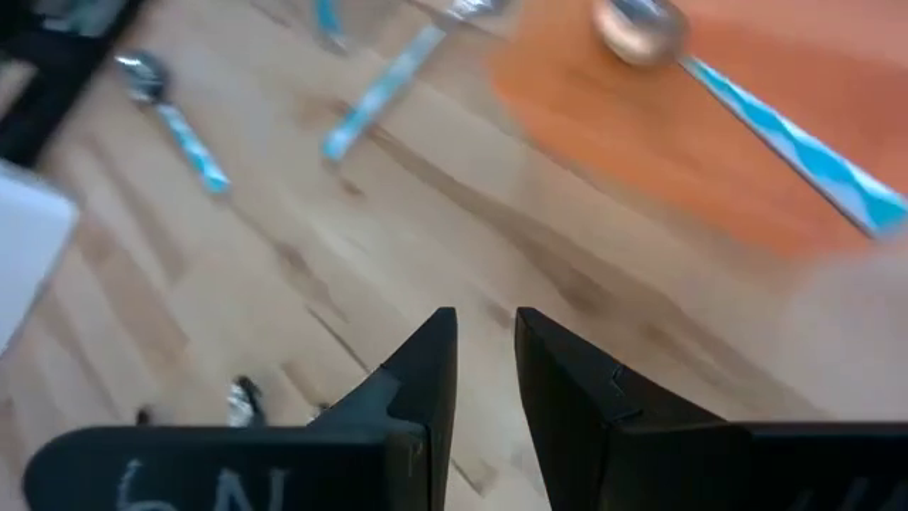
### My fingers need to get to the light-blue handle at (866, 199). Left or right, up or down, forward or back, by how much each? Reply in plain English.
It needs 13.4 centimeters right, 1.6 centimeters up and 6.0 centimeters forward.

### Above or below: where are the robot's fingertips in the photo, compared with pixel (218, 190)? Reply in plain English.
The robot's fingertips appear below pixel (218, 190) in the photo.

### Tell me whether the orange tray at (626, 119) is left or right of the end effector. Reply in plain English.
Pretty sure it's right.

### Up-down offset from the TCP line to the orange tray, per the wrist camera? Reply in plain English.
3.3 centimeters up in the tool frame.

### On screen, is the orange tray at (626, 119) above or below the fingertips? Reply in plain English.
In the photo, the orange tray at (626, 119) is above the fingertips.

